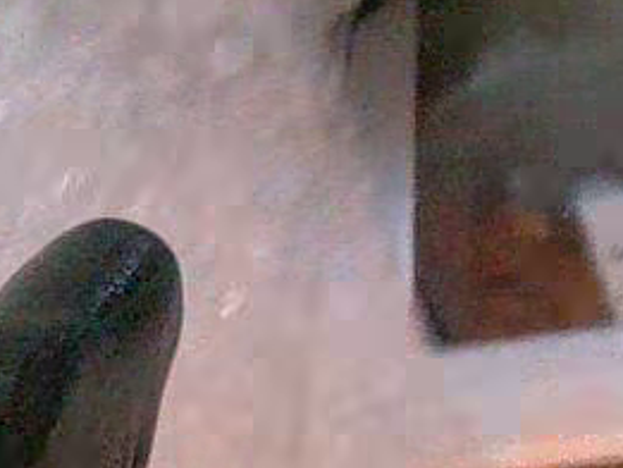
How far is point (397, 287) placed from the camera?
25.4cm

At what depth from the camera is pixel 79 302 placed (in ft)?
0.278

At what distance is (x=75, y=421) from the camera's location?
0.075 metres

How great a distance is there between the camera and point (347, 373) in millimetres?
225

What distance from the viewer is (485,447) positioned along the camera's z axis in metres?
0.221

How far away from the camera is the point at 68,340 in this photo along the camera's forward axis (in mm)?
78

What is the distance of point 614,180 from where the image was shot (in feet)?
1.001
